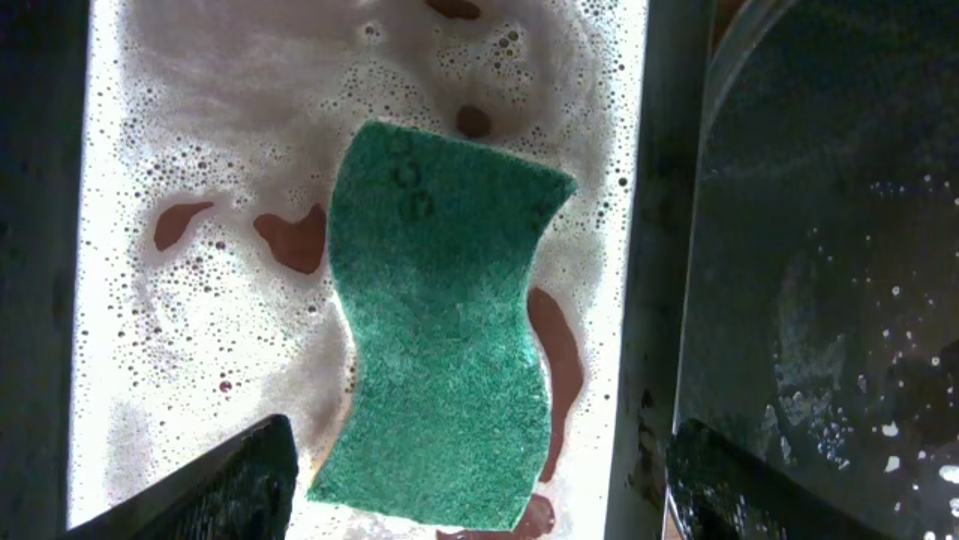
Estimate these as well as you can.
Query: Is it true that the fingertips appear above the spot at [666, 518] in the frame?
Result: yes
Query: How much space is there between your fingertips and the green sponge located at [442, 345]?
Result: roughly 5.1 cm
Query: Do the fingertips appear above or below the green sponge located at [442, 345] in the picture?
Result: below
